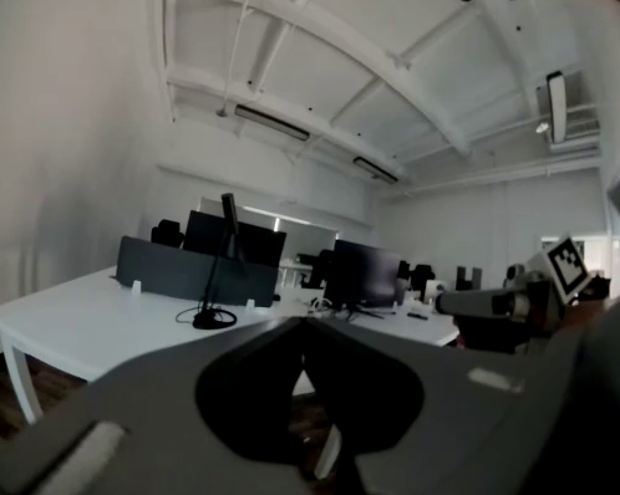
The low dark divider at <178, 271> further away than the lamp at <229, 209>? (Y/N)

Y

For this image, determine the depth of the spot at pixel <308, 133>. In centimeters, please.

264.5 cm

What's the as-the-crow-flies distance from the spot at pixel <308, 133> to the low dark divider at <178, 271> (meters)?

2.731 m

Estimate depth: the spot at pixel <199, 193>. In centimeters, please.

330.2 cm

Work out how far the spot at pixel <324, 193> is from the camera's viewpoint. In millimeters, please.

4617 mm

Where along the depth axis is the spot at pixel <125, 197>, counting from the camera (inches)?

70.2 in

